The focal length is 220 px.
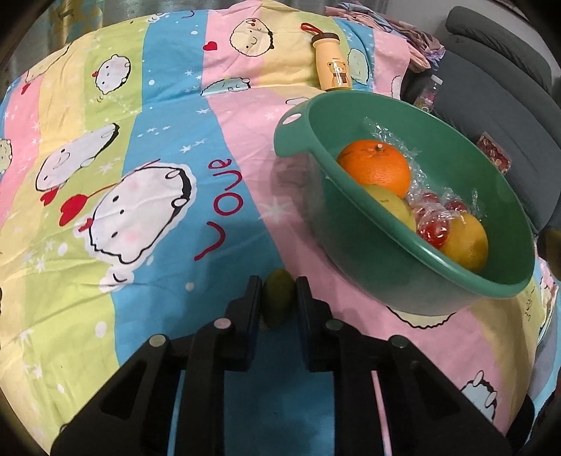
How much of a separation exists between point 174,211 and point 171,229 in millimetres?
18

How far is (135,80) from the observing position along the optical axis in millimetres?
252

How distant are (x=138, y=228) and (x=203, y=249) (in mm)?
58

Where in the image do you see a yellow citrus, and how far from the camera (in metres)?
[465, 242], 0.105 metres

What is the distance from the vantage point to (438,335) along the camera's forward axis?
10.7 cm

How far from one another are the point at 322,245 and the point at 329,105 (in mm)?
107

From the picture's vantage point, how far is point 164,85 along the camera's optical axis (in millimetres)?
290

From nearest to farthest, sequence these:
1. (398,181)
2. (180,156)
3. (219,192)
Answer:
1. (398,181)
2. (219,192)
3. (180,156)

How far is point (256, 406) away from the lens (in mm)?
82

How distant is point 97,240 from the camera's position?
4.89 inches

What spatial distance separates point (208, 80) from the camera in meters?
0.322

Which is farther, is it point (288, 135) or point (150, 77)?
point (150, 77)

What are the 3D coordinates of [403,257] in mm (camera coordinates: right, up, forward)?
(46, -11, 72)

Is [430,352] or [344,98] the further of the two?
[344,98]

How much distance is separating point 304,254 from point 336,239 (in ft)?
0.131

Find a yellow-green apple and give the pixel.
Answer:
(387, 207)

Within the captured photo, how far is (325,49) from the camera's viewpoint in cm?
32.3

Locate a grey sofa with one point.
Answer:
[491, 80]

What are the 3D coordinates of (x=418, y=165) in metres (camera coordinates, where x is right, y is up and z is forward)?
(0.141, 0.065, 0.181)

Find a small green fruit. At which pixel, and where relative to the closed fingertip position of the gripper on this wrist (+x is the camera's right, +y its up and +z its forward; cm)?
(278, 300), offset (-0.1, -0.3, -2.0)

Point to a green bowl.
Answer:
(505, 196)

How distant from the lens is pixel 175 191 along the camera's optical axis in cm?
16.3
